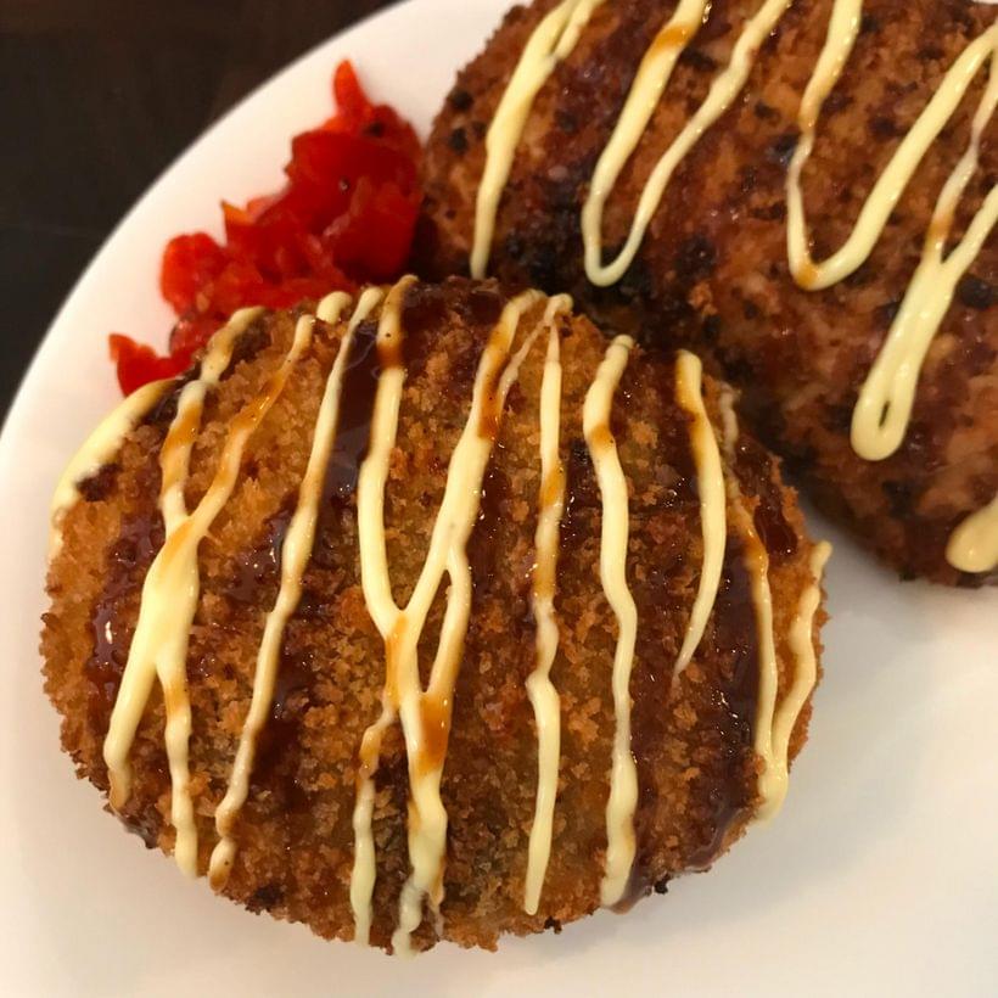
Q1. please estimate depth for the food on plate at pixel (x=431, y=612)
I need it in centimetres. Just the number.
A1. 18.5

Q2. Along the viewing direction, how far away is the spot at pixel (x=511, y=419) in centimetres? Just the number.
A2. 19.2

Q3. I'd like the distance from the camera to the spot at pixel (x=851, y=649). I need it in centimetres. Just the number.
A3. 21.9

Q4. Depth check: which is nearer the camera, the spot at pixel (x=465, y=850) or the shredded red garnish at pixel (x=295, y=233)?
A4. spot at pixel (x=465, y=850)

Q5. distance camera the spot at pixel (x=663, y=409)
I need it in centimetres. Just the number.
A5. 19.7

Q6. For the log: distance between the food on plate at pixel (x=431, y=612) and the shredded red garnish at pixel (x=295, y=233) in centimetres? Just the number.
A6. 7.8

